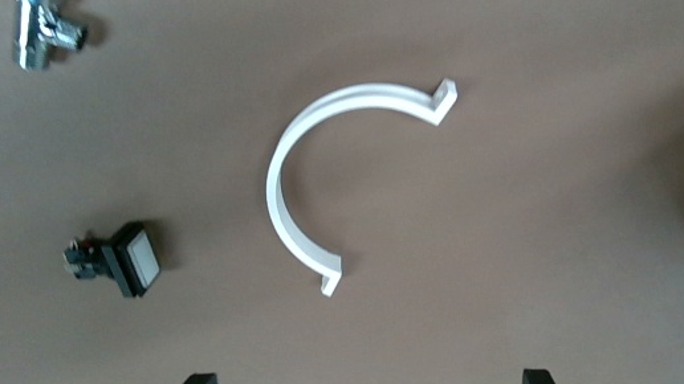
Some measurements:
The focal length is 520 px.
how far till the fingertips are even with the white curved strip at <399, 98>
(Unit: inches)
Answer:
Looks like 7.9 inches.
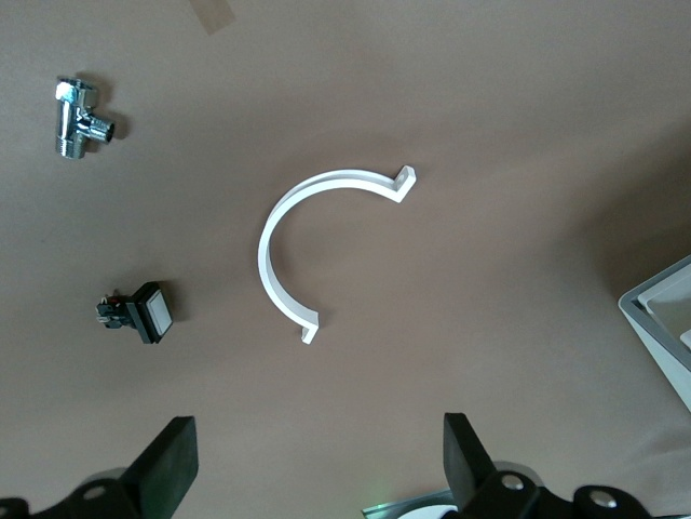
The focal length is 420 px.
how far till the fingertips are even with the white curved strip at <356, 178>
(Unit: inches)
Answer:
Looks like 7.7 inches.
